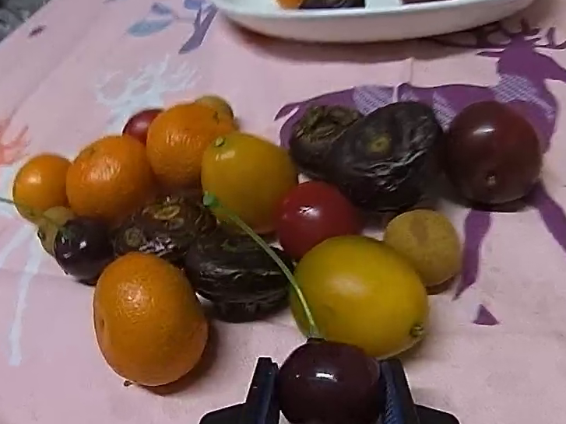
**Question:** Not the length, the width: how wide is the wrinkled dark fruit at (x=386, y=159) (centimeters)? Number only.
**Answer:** 4

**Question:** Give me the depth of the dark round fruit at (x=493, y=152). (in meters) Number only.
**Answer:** 0.16

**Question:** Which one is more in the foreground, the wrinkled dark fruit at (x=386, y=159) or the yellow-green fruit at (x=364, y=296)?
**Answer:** yellow-green fruit

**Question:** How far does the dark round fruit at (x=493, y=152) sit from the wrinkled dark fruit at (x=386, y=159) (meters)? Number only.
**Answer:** 0.04

